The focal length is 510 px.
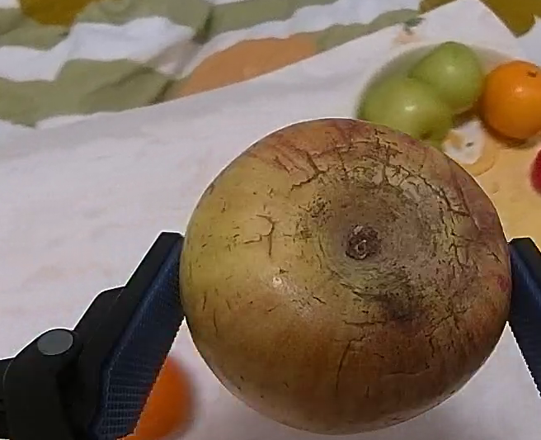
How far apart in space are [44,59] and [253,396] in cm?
60.1

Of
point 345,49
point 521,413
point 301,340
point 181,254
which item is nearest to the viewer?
point 301,340

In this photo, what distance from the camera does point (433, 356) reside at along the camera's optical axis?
8.6cm

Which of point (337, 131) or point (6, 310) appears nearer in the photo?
point (337, 131)

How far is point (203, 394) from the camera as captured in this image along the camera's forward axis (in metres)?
0.260

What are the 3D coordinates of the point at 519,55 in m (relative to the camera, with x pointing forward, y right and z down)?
(0.372, 0.208, -0.132)

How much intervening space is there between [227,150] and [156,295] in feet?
0.777

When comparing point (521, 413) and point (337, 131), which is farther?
point (521, 413)

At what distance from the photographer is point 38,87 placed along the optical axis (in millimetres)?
538

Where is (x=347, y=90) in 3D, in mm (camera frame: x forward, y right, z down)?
(357, 56, -94)

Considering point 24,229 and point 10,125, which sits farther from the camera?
point 10,125

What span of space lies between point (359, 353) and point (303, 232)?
23 millimetres

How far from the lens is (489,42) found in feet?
1.244

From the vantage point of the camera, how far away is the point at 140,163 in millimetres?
318

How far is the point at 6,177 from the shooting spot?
1.000 feet

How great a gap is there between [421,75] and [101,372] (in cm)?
29.5

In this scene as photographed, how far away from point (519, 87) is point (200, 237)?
28.6 cm

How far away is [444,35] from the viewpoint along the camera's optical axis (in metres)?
0.386

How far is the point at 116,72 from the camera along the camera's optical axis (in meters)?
0.508

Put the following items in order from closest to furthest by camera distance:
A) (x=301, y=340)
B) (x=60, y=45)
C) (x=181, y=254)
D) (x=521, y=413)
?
(x=301, y=340)
(x=181, y=254)
(x=521, y=413)
(x=60, y=45)

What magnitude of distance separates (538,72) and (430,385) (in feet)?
0.972

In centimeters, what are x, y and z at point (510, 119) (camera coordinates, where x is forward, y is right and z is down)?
(31.1, 16.2, -6.4)

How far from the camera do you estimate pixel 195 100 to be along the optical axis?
0.356 m
